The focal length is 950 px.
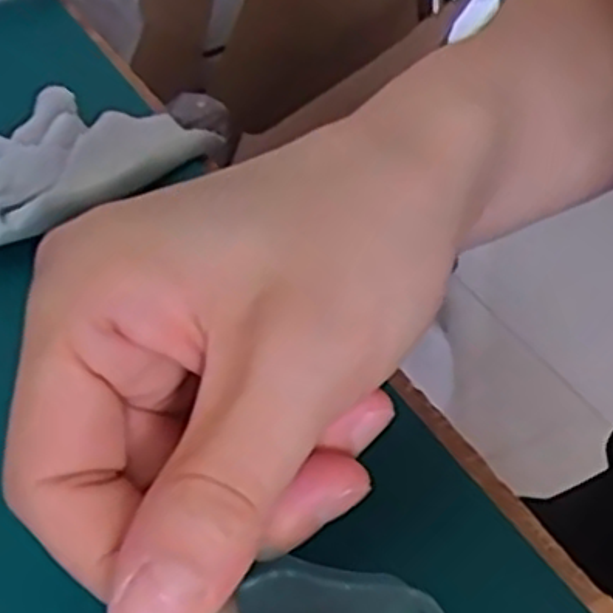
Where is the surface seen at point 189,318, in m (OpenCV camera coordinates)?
(-0.021, 0.002, 0.172)

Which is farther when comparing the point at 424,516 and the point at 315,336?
the point at 424,516

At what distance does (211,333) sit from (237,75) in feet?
3.181

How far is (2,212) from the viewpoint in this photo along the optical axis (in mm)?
282

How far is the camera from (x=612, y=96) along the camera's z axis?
28.3cm

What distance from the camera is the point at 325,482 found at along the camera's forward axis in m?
0.179

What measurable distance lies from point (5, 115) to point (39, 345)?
1.342 ft

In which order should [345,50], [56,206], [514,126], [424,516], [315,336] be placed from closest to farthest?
[315,336], [424,516], [514,126], [56,206], [345,50]

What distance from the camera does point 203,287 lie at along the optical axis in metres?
0.171

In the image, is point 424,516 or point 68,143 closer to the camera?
point 424,516

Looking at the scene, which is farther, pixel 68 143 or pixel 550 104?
pixel 68 143

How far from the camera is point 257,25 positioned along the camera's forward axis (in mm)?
1105

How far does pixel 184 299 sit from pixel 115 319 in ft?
0.042

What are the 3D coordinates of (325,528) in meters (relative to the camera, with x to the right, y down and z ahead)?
(0.004, 0.043, 0.182)

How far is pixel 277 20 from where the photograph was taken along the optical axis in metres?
1.124

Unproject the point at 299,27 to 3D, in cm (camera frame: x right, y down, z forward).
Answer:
(-0.8, -33.7, 115.0)

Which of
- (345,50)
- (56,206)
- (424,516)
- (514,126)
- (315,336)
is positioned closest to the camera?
(315,336)

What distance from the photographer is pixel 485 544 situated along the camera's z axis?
18.3cm

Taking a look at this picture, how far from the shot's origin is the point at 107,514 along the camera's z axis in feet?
0.550

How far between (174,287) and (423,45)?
39.08 inches

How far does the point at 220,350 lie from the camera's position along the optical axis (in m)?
0.170
